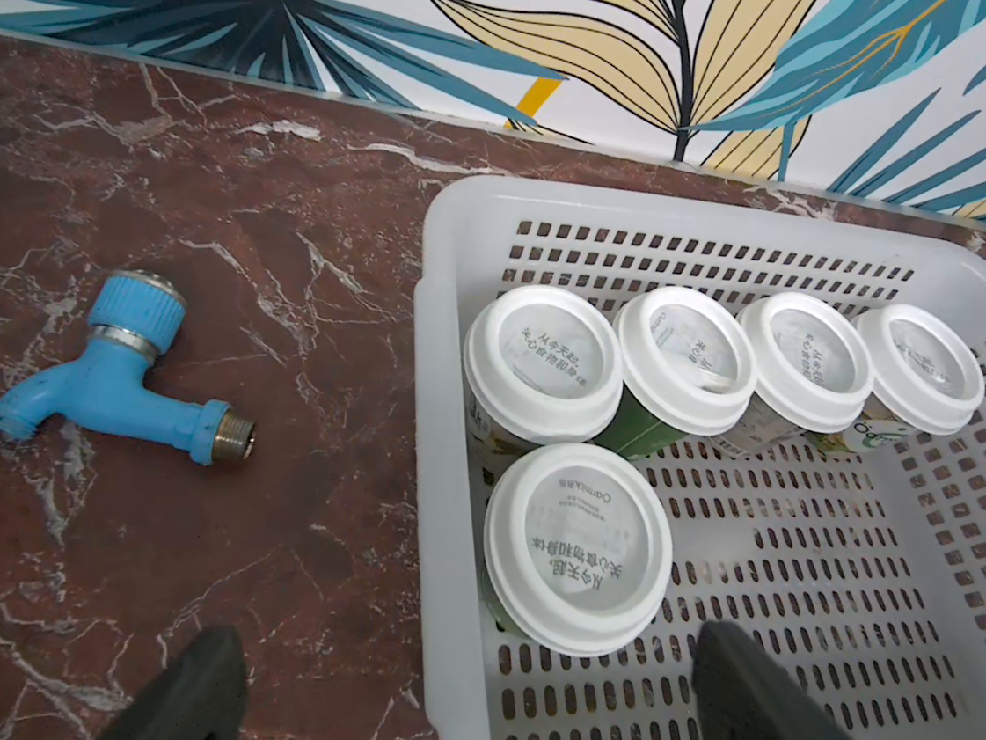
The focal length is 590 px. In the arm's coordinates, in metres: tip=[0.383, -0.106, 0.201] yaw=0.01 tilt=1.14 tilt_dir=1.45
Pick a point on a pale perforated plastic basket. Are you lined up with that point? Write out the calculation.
Pale perforated plastic basket: at (982, 588)
Spot straight below the gripper: (334, 735)
Gap right in the image ≈ 0.336 m
Gap up in the image ≈ 0.066 m
Image right, in the arm's axes = (cos(yaw), sin(yaw)) = (cos(0.01), sin(0.01)) = (1.000, 0.010)
Image up, in the arm's axes = (-sin(yaw), cos(yaw)) = (-0.010, 1.000)
Move = gap right × image right + gap up × image up = 0.336 × (1.000, 0.010) + 0.066 × (-0.010, 1.000) = (0.335, 0.069) m
Target = tip + move = (0.383, -0.106) + (0.335, 0.069) = (0.718, -0.037) m
Length of the move = √(0.335² + 0.069²) = 0.342 m
Lined up (within 0.02 m)? 0.342 ≥ 0.02, so no
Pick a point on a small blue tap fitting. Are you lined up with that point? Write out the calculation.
Small blue tap fitting: at (91, 390)
Spot straight below the gripper: (334, 735)
Gap right in the image ≈ -0.126 m
Gap up in the image ≈ 0.116 m
Image right, in the arm's axes = (cos(yaw), sin(yaw)) = (cos(0.01), sin(0.01)) = (1.000, 0.010)
Image up, in the arm's axes = (-sin(yaw), cos(yaw)) = (-0.010, 1.000)
Move = gap right × image right + gap up × image up = -0.126 × (1.000, 0.010) + 0.116 × (-0.010, 1.000) = (-0.127, 0.115) m
Target = tip + move = (0.383, -0.106) + (-0.127, 0.115) = (0.256, 0.009) m
Length of the move = √((-0.127)² + 0.115²) = 0.171 m
Lined up (within 0.02 m)? 0.171 ≥ 0.02, so no
